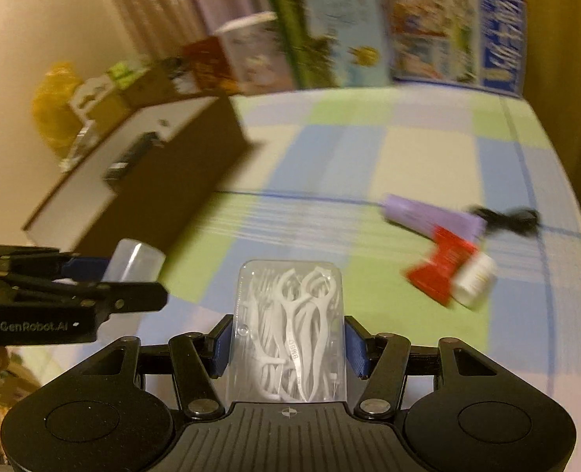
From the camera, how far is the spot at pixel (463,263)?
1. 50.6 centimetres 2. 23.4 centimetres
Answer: 2
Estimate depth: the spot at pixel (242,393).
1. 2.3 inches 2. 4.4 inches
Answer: 2
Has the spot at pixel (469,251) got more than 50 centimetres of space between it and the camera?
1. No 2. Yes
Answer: 1
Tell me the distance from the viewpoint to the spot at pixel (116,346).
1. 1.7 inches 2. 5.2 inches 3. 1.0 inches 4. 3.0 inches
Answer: 4
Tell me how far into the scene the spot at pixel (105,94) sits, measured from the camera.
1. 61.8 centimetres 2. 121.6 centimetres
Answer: 2
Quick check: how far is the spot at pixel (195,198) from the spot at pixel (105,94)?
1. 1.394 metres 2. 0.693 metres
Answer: 1
